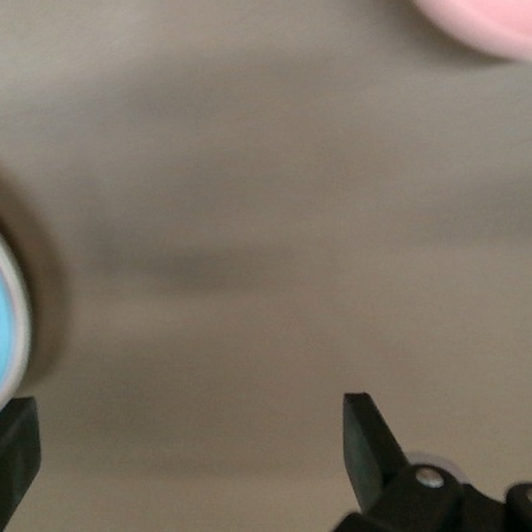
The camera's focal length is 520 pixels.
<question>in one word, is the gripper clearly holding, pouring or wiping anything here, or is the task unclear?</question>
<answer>unclear</answer>
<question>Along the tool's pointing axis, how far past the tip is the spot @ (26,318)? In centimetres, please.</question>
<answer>14.0 cm</answer>
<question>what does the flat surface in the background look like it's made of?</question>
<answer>it looks like brushed metal, maybe stainless steel.</answer>
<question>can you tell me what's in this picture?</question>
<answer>a close view of a smooth greyish-beige surface with black gripper fingers at the bottom, part of a round blue thing with a pale rim on the left, and the edge of a pink rounded object at the top right.</answer>
